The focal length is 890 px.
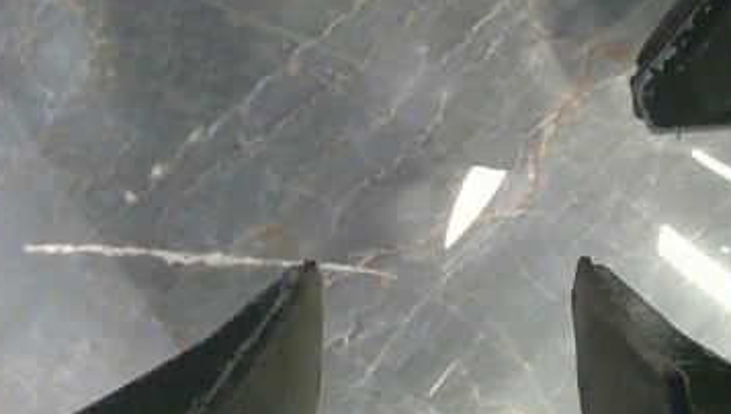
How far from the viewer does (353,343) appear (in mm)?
187

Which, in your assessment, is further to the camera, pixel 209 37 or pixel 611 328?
pixel 209 37

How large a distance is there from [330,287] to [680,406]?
0.338ft

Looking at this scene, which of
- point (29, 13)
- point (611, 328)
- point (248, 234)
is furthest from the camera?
point (248, 234)

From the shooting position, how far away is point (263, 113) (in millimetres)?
167

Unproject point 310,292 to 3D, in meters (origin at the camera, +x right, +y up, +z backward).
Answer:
(-0.008, -0.013, -0.135)

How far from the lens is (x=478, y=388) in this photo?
196 mm

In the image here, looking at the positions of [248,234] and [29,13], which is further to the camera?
[248,234]

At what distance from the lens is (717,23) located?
134 mm

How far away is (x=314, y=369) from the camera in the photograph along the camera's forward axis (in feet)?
0.454

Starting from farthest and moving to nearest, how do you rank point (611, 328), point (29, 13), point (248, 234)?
point (248, 234) > point (29, 13) > point (611, 328)

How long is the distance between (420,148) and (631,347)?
0.258ft

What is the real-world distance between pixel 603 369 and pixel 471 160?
0.067 metres

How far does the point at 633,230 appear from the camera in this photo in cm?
18.7

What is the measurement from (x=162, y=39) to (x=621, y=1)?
8.6 centimetres

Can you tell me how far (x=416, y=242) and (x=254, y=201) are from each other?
0.110 feet

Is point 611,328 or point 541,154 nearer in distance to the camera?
point 611,328

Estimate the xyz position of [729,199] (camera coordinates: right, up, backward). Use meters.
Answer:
(0.080, 0.001, -0.188)

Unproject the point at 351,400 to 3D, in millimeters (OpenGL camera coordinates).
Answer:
(-2, -41, -192)

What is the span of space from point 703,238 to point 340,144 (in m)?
0.084

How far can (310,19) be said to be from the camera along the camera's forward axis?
0.530 feet

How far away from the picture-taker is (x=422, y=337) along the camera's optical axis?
189mm

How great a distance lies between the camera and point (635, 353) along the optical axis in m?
0.101
